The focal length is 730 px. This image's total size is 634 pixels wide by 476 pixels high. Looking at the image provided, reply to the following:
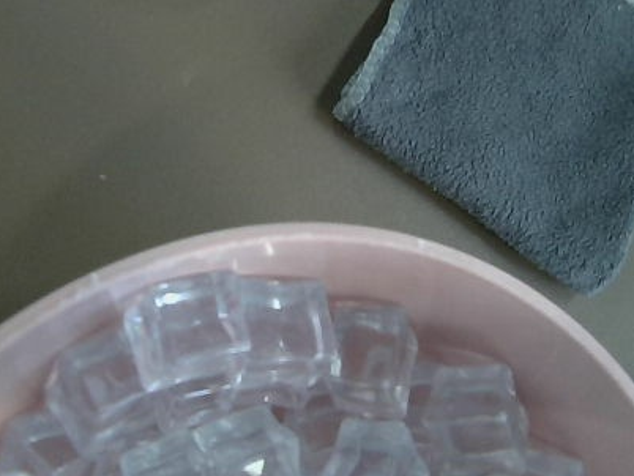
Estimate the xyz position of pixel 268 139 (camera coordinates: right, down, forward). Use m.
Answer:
(-0.017, -0.034, 0.251)

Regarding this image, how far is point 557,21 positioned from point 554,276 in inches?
3.90

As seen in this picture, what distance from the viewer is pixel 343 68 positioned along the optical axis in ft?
0.857

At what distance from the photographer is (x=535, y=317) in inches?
6.52

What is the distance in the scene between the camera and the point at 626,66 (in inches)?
11.30

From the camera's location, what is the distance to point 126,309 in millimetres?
159

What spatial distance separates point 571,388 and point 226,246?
3.69 inches

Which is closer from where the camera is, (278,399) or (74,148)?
(278,399)

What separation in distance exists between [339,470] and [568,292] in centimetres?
14.2

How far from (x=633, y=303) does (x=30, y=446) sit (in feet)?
0.746

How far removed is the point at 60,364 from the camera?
6.56 inches

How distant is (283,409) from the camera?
0.591 feet

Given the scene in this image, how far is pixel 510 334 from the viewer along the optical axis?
0.573ft

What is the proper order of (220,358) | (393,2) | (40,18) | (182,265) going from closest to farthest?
1. (182,265)
2. (220,358)
3. (40,18)
4. (393,2)

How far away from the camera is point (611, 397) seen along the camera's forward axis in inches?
6.75

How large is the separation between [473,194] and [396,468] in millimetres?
113

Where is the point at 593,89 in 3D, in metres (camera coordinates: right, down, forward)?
(0.108, -0.058, 0.281)

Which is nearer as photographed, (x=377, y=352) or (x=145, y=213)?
(x=377, y=352)

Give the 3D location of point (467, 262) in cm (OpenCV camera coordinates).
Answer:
(3.3, 0.5, 15.8)

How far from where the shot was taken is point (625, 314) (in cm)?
29.0

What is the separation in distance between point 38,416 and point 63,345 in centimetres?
2.2

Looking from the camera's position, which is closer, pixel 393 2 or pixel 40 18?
pixel 40 18

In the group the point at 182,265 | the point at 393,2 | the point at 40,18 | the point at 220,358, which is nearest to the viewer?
the point at 182,265
